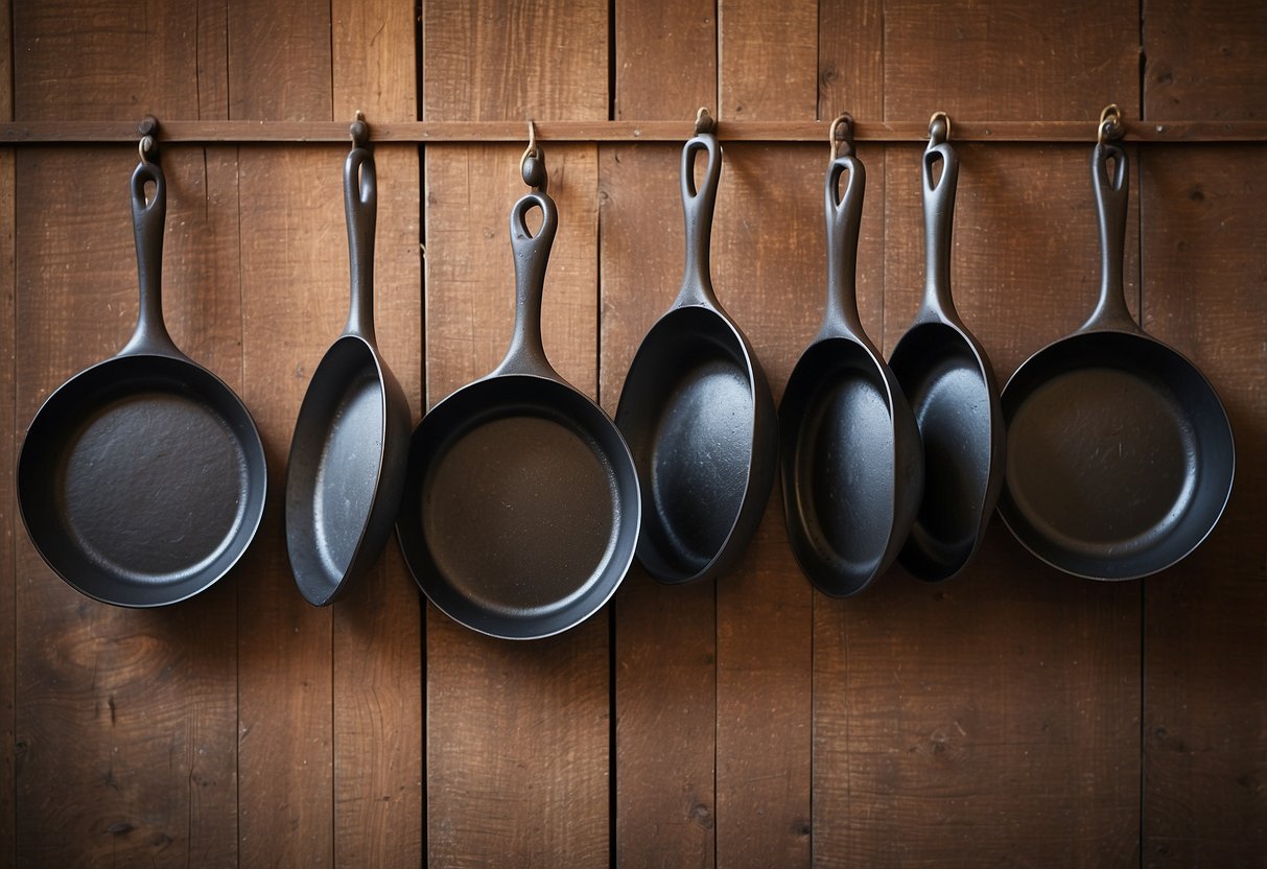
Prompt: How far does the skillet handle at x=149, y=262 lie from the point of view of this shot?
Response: 101.5 centimetres

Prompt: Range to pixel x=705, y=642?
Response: 106.8 centimetres

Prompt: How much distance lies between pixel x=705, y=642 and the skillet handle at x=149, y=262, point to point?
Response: 67.1 centimetres

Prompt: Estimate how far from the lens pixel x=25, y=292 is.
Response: 107.1 centimetres

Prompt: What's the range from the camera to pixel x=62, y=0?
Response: 107.9 centimetres

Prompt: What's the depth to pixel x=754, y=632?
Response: 107.0 centimetres

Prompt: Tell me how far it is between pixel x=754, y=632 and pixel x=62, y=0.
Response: 97.5 centimetres

